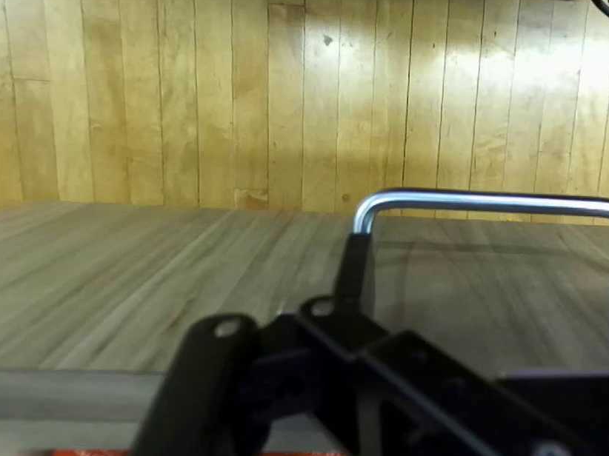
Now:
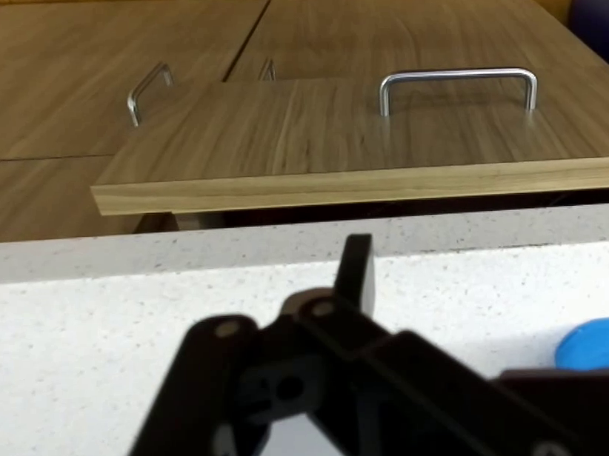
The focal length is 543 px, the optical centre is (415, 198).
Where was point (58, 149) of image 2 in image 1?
out of view
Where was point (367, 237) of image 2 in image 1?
moved
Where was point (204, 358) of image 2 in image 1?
on the gripper
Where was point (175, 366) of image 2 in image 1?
on the gripper
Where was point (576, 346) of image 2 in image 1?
out of view
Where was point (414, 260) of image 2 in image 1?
out of view
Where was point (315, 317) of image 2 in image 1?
on the gripper
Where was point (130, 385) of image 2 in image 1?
out of view
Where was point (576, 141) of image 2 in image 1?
out of view
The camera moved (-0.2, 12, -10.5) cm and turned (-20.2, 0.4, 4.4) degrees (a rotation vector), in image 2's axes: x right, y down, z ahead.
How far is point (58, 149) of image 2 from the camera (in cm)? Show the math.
Match in image 1: out of view, so can't triangulate
Estimated depth ~ 45.1 cm
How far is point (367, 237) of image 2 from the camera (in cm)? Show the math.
Match in image 1: it moved, so can't triangulate
Estimated depth ~ 15.4 cm
